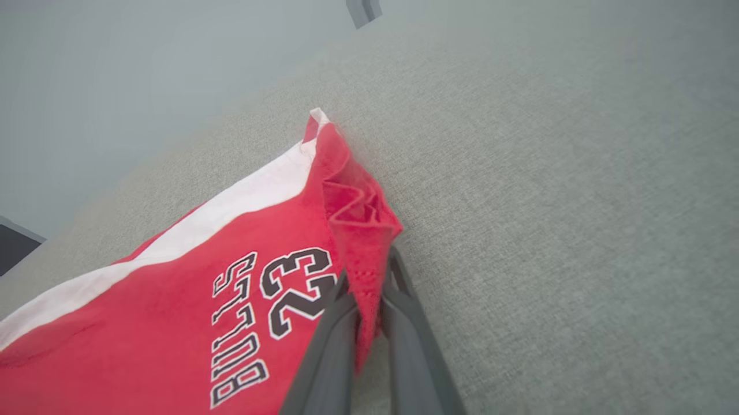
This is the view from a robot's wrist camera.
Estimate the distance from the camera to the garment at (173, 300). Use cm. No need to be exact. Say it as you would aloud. Thirteen centimetres
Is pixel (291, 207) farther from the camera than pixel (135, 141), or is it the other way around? Pixel (135, 141)
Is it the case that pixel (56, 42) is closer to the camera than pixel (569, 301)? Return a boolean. False
